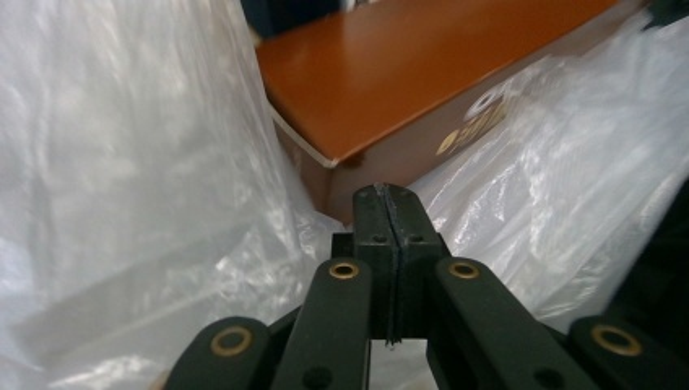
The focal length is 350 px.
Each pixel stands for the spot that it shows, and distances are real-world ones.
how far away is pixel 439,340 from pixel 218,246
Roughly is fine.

10 cm

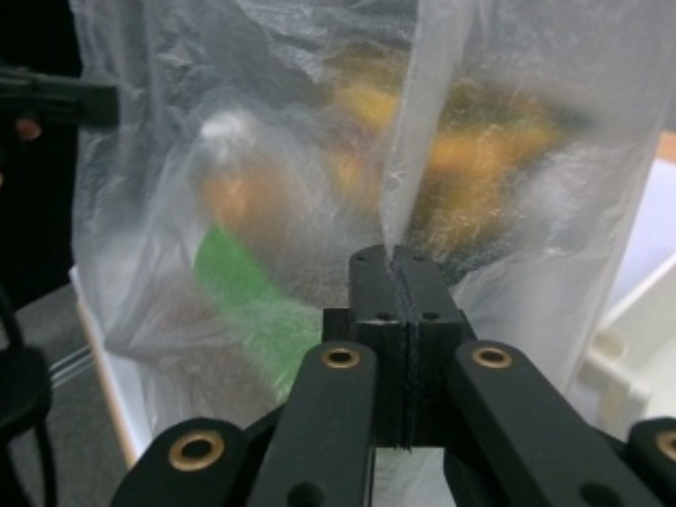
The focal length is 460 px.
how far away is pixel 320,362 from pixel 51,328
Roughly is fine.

163 cm

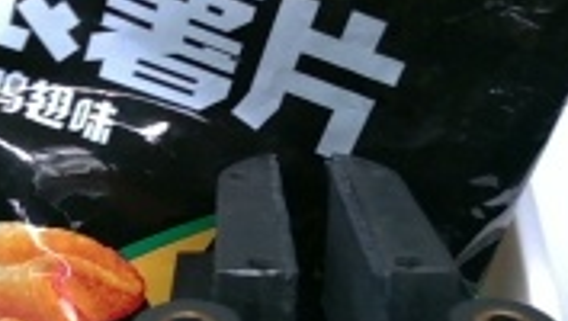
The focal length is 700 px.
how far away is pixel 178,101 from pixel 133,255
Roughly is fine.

3 cm

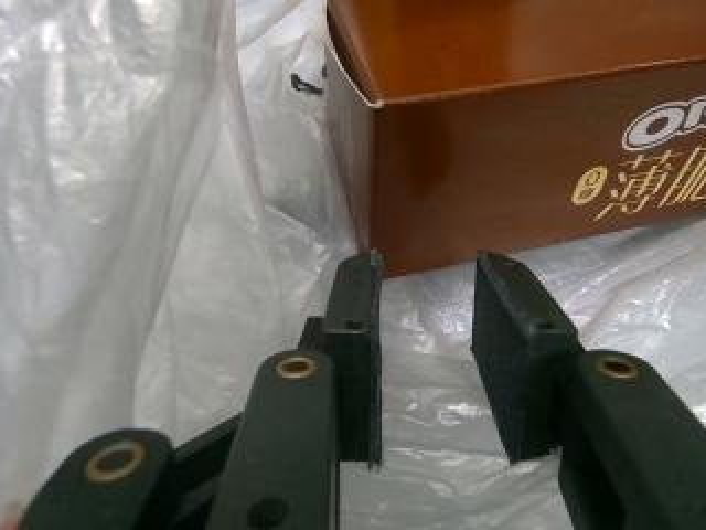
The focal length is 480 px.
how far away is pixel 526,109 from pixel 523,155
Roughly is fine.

1 cm

